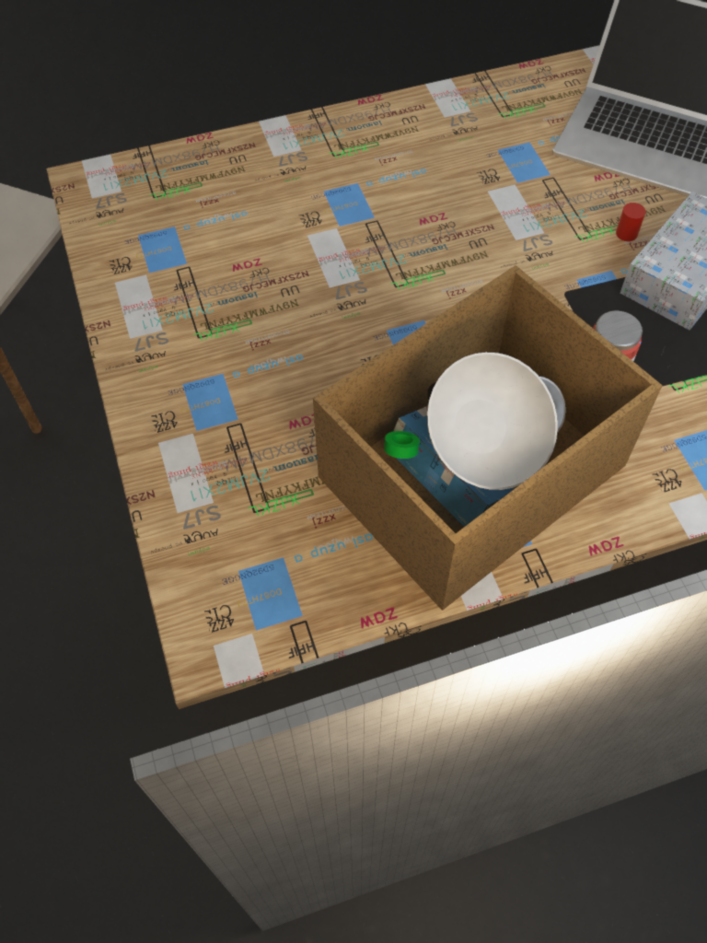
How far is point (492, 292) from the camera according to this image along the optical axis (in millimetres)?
1465

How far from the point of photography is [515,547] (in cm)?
143.8

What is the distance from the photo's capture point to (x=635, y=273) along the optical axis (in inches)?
65.99

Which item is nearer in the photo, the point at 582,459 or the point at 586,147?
the point at 582,459

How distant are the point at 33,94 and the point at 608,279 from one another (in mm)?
2440

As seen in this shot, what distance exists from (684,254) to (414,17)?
7.589 ft

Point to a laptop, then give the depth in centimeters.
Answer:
(646, 98), 198.4 centimeters

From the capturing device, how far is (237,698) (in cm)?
220.2

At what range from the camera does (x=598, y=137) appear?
1935 millimetres

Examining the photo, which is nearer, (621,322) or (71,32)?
(621,322)

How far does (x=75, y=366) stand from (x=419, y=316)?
1349 millimetres

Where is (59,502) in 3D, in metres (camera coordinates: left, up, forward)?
(0.768, -0.081, 2.475)

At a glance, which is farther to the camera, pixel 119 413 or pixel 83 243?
pixel 83 243

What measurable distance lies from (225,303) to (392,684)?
40.23 inches

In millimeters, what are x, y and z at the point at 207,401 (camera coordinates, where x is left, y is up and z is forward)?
(248, 120, 1613)

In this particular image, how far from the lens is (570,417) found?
157.3 cm

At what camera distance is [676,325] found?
1.694m

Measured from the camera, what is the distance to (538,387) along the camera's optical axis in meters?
1.382

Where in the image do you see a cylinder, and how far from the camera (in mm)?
[631, 222], 1760 mm
